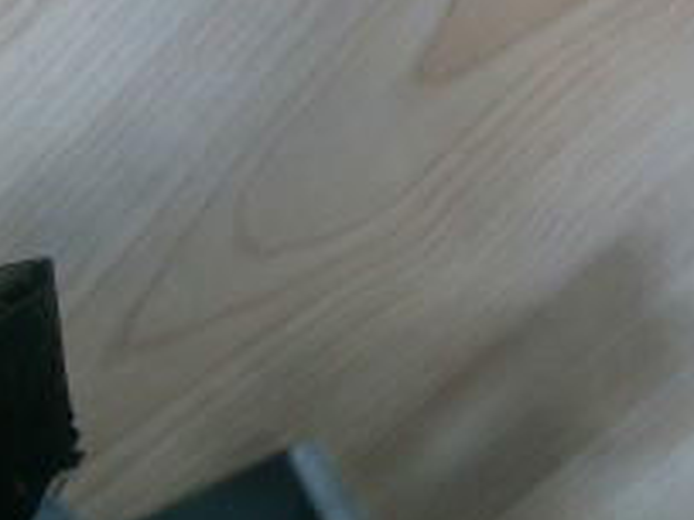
* **depth to the point at (8, 453):** 8.0 centimeters
* **the point at (227, 487) camera range:** 12.9 centimeters
* **the point at (11, 183) camera range:** 13.4 centimeters
* **the point at (299, 148) z-depth:** 13.0 centimeters
